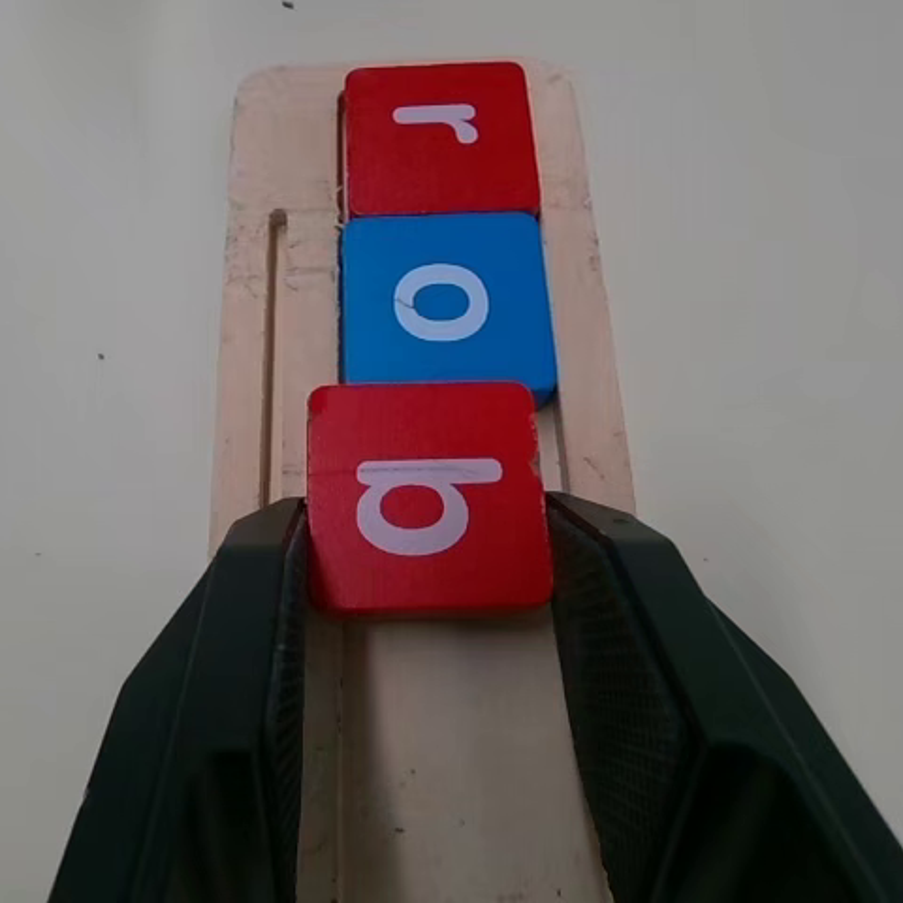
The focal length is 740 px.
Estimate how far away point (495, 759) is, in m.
0.094
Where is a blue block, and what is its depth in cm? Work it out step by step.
Position in the image: (467, 318)
Endpoints: (341, 309), (550, 309)
Size in the image = 550 - 341 = 209 px
Actual size ~ 3.1 cm
Distance from the camera = focal length * actual size / size in the image = 740 * 3.1 / 209 = 11.0 cm
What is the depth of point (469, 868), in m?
0.089
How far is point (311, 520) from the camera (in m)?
0.094
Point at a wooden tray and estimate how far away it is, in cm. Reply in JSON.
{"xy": [443, 794], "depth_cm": 9.3}
